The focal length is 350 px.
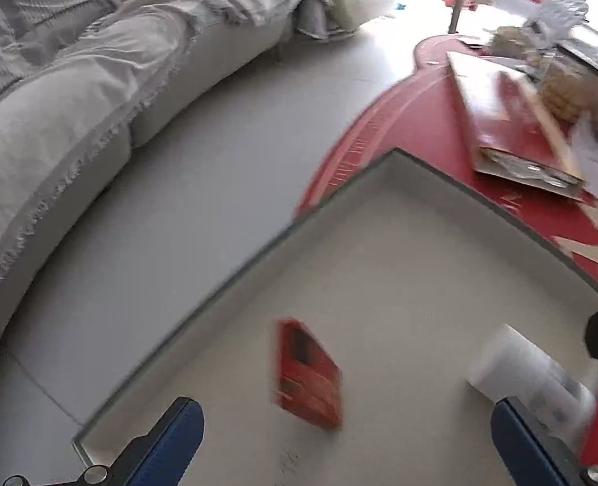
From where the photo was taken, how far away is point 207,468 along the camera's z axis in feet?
0.495

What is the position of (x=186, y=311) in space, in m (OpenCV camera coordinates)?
(-0.248, 0.139, 0.713)

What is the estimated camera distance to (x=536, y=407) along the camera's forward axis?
0.408 ft

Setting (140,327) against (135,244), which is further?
(135,244)

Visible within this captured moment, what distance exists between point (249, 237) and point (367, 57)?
47.80 inches

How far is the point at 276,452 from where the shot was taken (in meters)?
0.155

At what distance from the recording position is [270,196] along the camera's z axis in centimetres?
91.3

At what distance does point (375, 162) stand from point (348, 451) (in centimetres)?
19.3

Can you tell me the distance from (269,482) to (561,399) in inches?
6.31

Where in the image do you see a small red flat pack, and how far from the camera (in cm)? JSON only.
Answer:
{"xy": [308, 374], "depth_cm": 12.9}

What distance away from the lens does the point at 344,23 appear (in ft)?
4.654

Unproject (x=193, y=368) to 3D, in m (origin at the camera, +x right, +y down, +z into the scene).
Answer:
(-0.064, 0.071, 0.187)

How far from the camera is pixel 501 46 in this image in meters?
0.609

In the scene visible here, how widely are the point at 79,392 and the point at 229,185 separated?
65.4 centimetres

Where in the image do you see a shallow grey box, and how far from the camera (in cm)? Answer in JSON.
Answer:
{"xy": [395, 156], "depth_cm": 25.4}

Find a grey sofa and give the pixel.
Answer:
(37, 145)

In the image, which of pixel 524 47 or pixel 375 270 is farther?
pixel 524 47

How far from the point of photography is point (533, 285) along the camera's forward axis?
207mm

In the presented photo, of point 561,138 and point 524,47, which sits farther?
point 524,47

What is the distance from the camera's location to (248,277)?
19.5 centimetres
